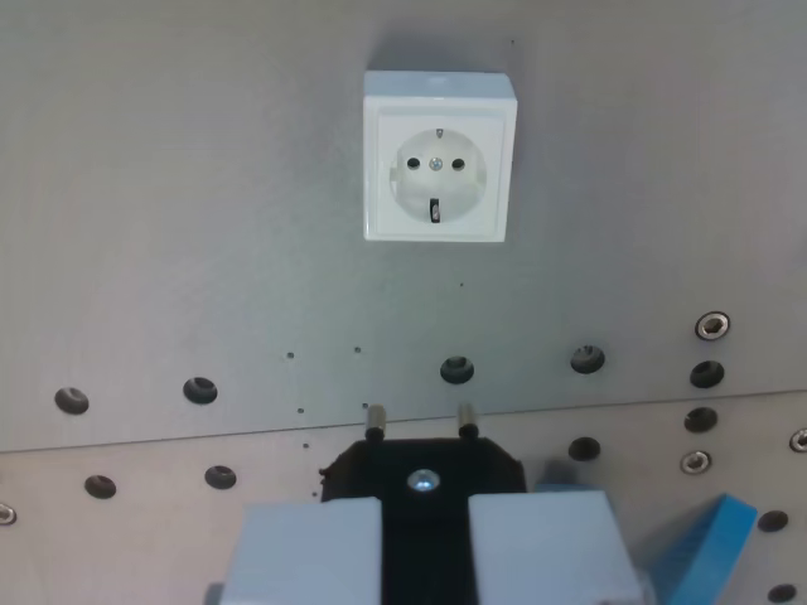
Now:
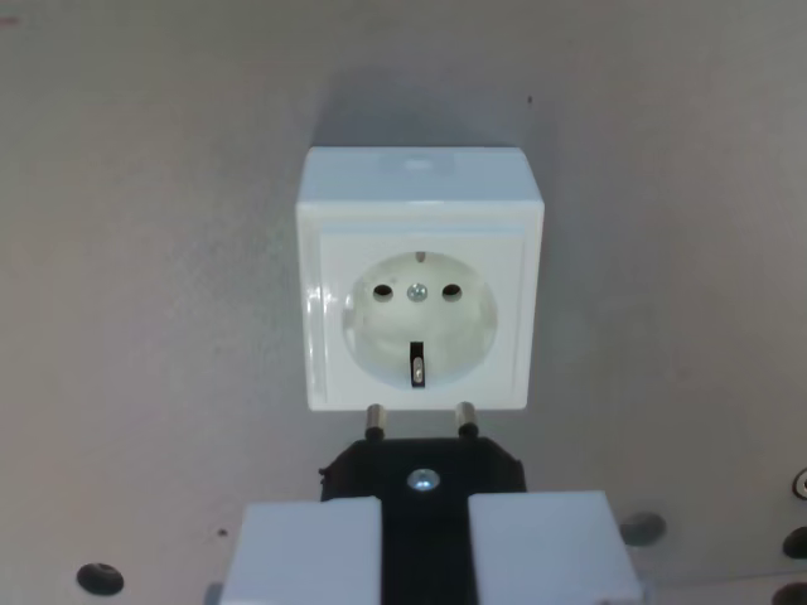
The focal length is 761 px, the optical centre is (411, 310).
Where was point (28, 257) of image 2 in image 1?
[172, 143]
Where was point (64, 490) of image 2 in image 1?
[181, 318]
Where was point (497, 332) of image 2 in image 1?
[486, 185]
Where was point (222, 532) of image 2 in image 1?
[290, 355]
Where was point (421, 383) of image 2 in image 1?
[437, 220]
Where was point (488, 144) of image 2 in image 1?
[484, 70]
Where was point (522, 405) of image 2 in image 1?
[501, 239]
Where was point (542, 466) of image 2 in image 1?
[518, 309]
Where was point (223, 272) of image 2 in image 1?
[303, 157]
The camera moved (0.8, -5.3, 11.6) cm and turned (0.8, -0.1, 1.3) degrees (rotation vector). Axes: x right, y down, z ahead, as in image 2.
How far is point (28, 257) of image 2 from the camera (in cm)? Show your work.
In image 1: (172, 143)
Lens distortion: small
Without the rotation = (172, 143) rotated by (-0.8, 0.1, -1.3) degrees = (171, 160)
Parallax in x = 171 - 28 = 143 px
Pixels from centre = 171 - 411 = -240 px
Depth = (focal length * move right - pixels from centre * move ahead) / parallax = (761 * 0.8 - (-240) * 11.6) / 143 = (608.8 - (-2784)) / 143 = 3392.8 / 143 = 23.7 cm
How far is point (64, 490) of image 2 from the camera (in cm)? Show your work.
In image 1: (181, 318)
Lens distortion: small
Without the rotation = (181, 318) rotated by (-0.8, 0.1, -1.3) degrees = (183, 334)
Parallax in y = 334 - 490 = -156 px
Pixels from centre = 334 - 310 = 24 px
Depth = (focal length * move down - pixels from centre * move ahead) / parallax = (761 * (-5.3) - 24 * 11.6) / (-156) = (-4033.3 - 278.4) / (-156) = -4311.7 / (-156) = 27.6 cm
